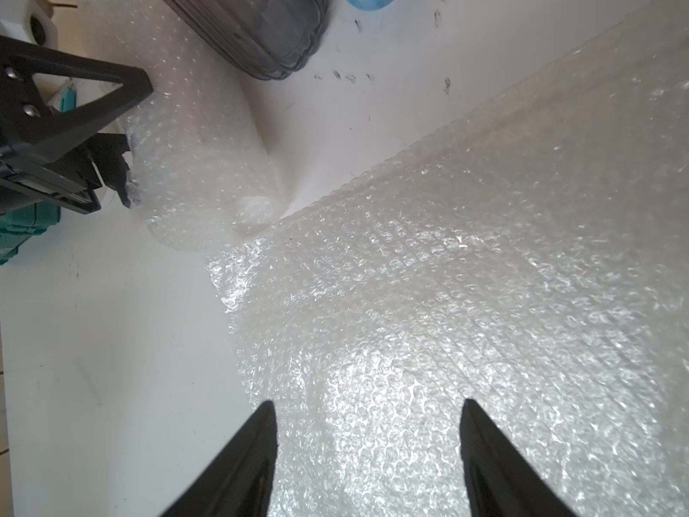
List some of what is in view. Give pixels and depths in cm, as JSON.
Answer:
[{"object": "tube", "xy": [198, 147], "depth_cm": 21.0}]

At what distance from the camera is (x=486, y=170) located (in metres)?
0.177

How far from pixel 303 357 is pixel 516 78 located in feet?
0.781

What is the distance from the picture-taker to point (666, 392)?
0.449 feet

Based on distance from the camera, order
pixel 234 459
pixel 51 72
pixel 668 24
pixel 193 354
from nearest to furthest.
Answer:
1. pixel 234 459
2. pixel 668 24
3. pixel 51 72
4. pixel 193 354

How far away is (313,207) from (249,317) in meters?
0.114

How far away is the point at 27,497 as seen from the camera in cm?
49.7

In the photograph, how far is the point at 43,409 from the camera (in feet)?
1.552

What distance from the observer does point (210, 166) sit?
0.214 m

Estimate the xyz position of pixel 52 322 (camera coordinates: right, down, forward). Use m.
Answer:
(-0.432, 0.088, 0.459)

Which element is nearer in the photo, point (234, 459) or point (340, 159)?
point (234, 459)

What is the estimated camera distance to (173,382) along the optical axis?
0.325 meters

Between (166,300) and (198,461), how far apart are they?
0.158m

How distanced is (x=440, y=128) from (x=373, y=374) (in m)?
0.169

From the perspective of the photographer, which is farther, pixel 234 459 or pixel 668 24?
pixel 668 24

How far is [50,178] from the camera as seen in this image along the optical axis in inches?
8.25

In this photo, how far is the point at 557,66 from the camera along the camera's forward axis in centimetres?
16.0

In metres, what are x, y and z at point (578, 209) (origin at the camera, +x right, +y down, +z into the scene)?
(0.132, -0.026, 0.154)
